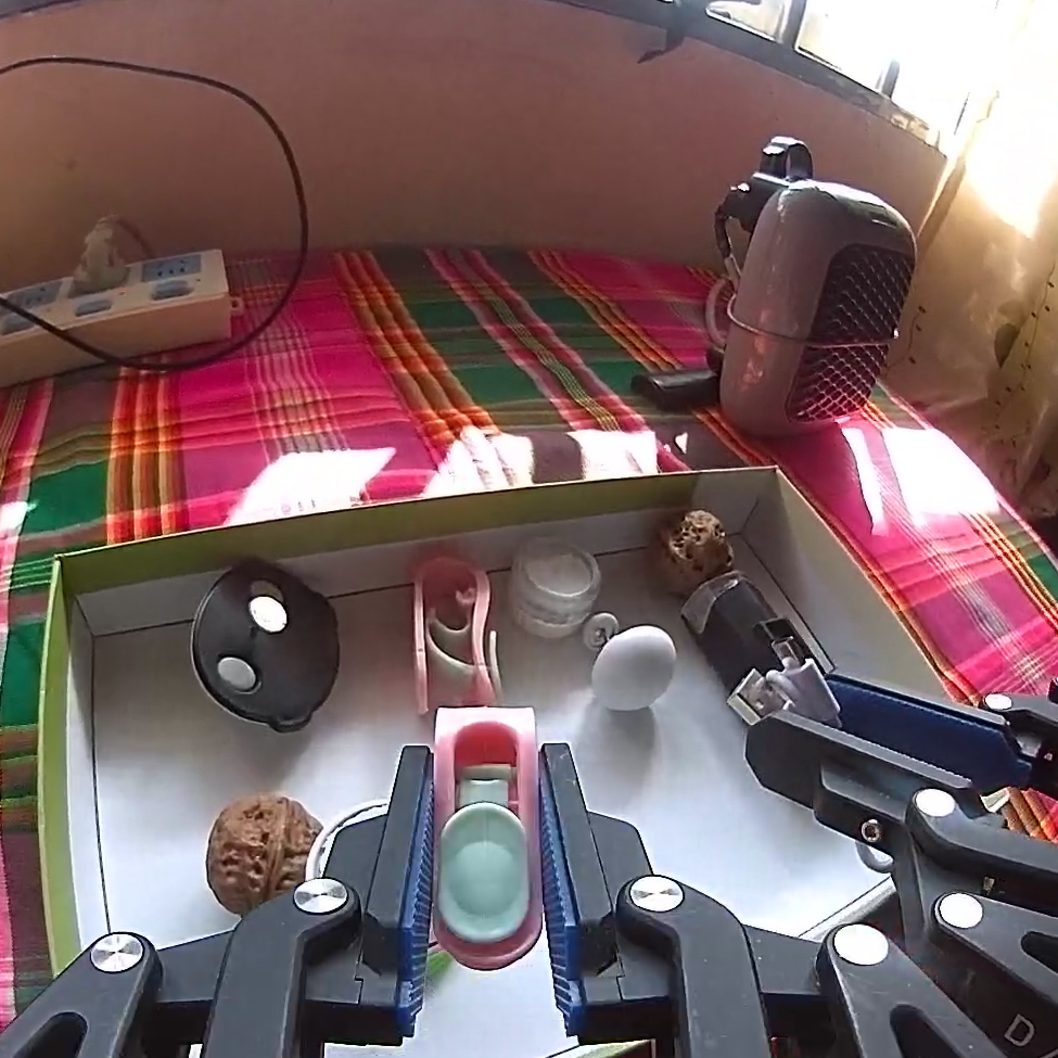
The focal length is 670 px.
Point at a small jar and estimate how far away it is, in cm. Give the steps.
Location: (557, 580)
Edge pixels: (544, 637), (563, 543)
Size in pixels = sqrt((563 - 544)^2 + (637 - 543)^2) = 96 px
True size: about 3.0 cm
Depth = focal length * true size / size in pixels = 670 * 3.0 / 96 = 20.9 cm
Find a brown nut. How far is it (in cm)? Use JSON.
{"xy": [262, 840], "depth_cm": 12.6}
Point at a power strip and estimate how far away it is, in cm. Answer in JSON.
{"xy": [170, 301], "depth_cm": 27.7}
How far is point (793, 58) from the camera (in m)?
0.36
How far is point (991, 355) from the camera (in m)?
0.52
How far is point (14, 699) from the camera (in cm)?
15.8
